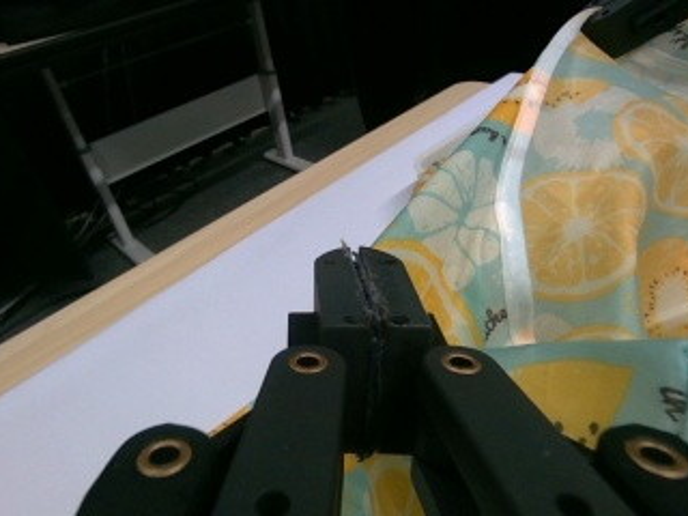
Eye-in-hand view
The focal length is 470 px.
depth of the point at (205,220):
1.8 m
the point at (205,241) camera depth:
0.4 m
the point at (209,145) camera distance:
2.1 m
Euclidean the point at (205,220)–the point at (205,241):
1.4 m
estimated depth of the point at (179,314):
0.3 m
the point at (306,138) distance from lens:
2.2 m
